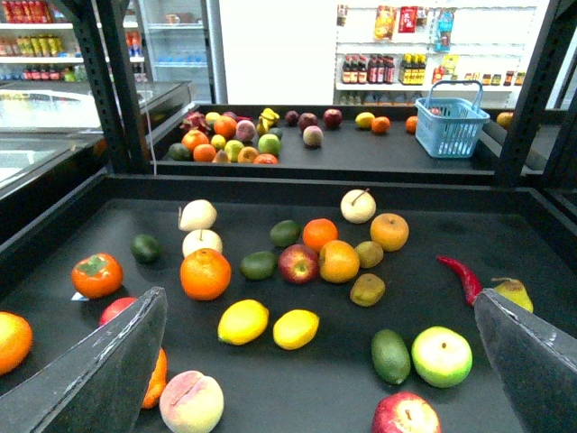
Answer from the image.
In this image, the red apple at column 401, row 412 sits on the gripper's right.
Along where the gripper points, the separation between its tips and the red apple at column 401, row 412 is 19 centimeters.
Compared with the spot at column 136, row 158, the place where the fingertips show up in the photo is lower.
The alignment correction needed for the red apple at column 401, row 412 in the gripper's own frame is 13 centimeters to the right and 36 centimeters down.
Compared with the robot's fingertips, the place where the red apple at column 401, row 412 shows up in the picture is lower.
